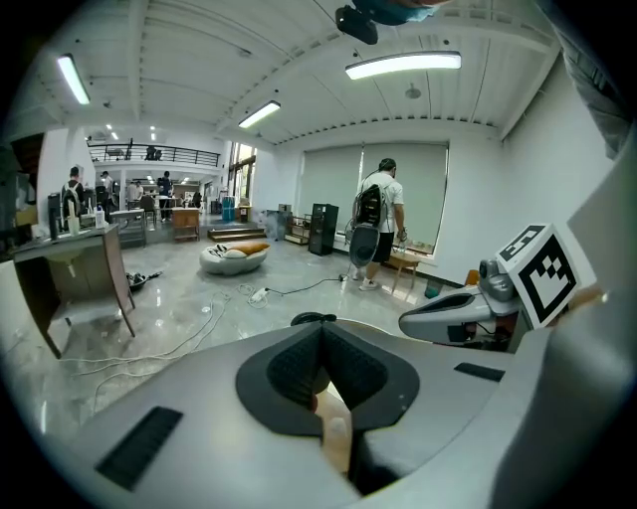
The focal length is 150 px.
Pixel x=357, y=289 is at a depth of 184.6 cm.
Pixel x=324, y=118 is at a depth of 254.7 cm.
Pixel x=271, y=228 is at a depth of 400.4 cm.
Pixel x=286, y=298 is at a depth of 147.0 cm.
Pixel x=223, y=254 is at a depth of 171.0 cm.
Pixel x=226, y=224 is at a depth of 425.1 cm.
